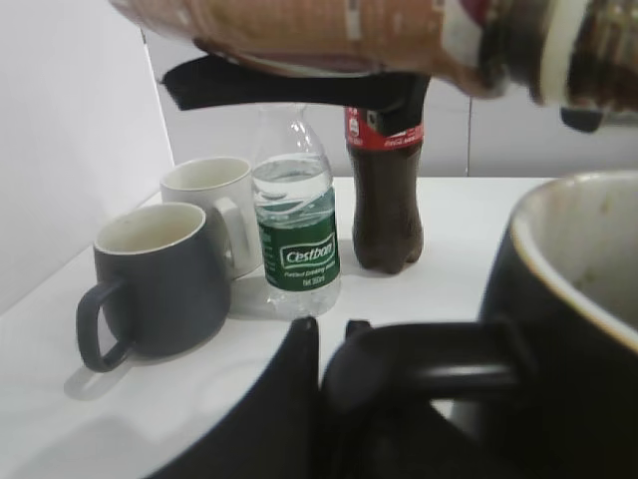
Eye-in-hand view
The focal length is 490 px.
<question>I'm wondering how far the cup near (539, 374) is from the white mug near (220, 199).</question>
<answer>My estimate is 14.0 inches.</answer>
<question>Grasp planning: width of the dark grey mug near (162, 289)?</question>
<answer>It measures about 3.8 inches.</answer>
<question>depth from camera for the dark grey mug near (162, 289)</question>
<answer>The camera is 12.8 inches from the dark grey mug near (162, 289).</answer>
<question>What's the camera depth reading for the cup near (539, 374)?</question>
<answer>2.6 inches from the camera.</answer>
